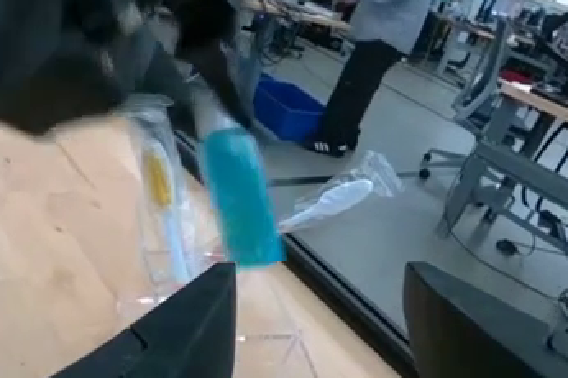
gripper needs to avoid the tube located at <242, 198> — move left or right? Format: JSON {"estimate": "right"}
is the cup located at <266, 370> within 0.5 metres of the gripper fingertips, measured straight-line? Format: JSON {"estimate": true}
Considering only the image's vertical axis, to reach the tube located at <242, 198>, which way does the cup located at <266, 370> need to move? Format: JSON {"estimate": "up"}
